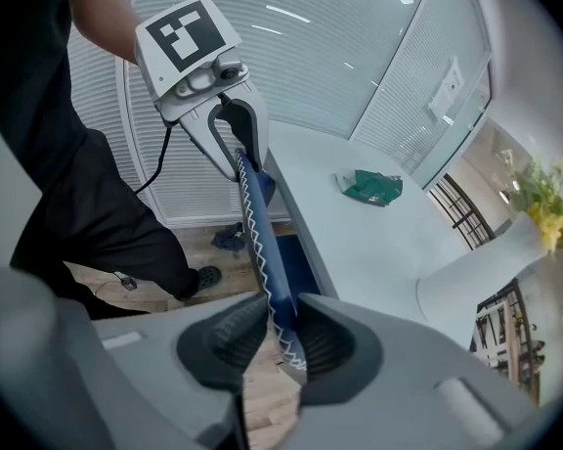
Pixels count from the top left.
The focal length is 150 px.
(1) Please report the distance between the lens and the spot at column 228, row 242. Answer in a sentence.
Solution: The camera is 101.9 centimetres from the spot at column 228, row 242.
(2) From where the camera stands, is the spot at column 210, row 92 or the spot at column 405, row 209 closer? Answer in a sentence.
Solution: The spot at column 210, row 92 is closer to the camera.
(3) The spot at column 386, row 217 — depth? Tell me briefly.
Solution: 33.6 centimetres.
(4) Need depth of the spot at column 333, row 176 from the camera. Tell me briefly.
Solution: Looks like 37.8 centimetres.
(5) Guess how far the spot at column 322, row 150 is from the lens. Tell me briefly.
Solution: About 48.2 centimetres.
(6) Checking: how far is the spot at column 333, row 233 from my camera right now? Answer in a sentence.
Solution: It's roughly 24.6 centimetres from the lens.
